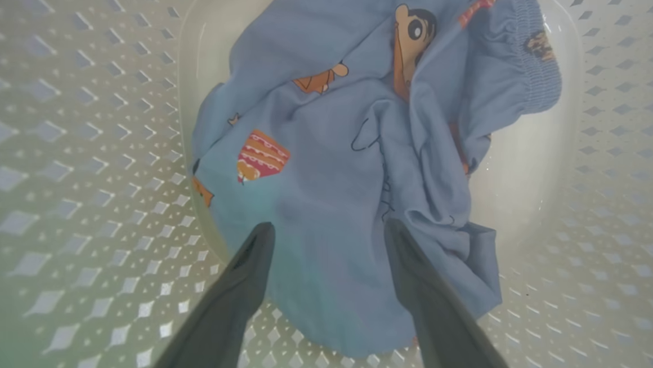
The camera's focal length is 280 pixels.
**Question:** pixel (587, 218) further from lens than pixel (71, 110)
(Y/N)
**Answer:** Y

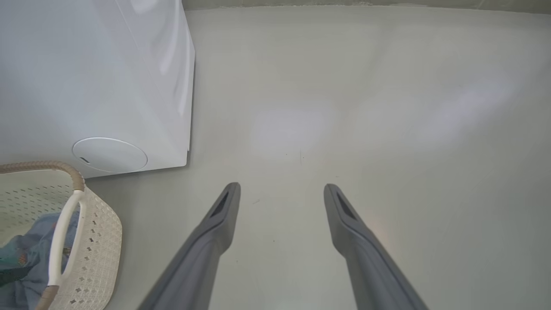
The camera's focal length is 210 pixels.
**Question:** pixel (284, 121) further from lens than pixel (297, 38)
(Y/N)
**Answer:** N

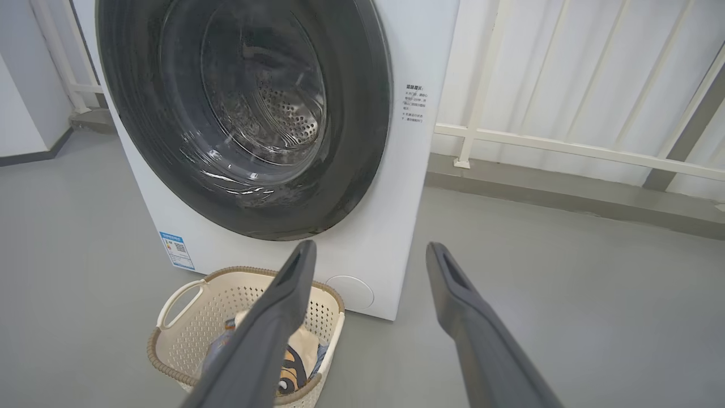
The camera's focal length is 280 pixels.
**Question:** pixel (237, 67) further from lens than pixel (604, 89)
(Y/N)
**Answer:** N

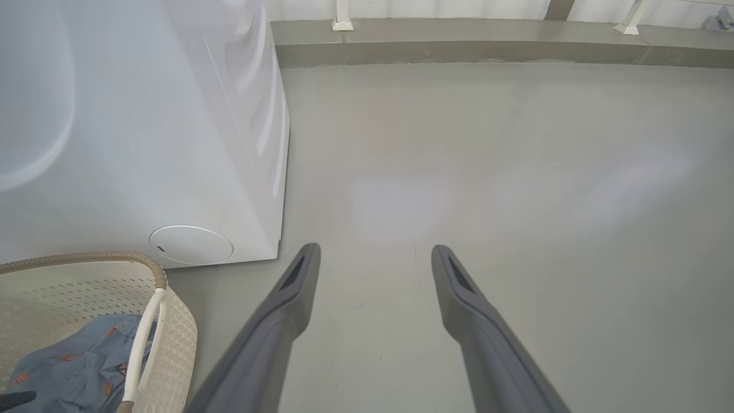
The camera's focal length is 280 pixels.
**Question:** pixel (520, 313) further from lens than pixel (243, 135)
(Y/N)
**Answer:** Y

